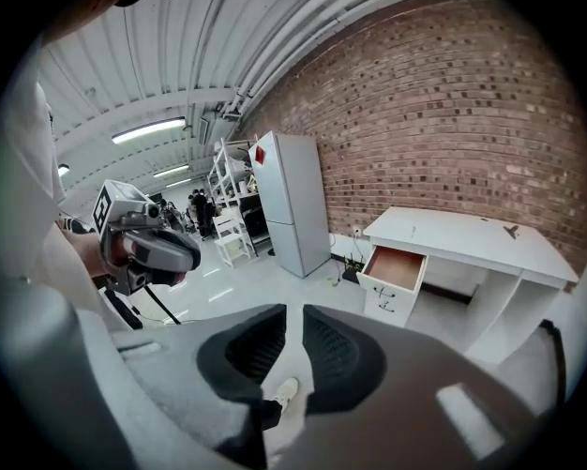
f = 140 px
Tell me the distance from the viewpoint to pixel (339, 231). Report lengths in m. 1.70 metres
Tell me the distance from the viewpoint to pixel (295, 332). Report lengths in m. 1.02 metres
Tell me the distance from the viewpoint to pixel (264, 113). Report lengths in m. 1.92 metres
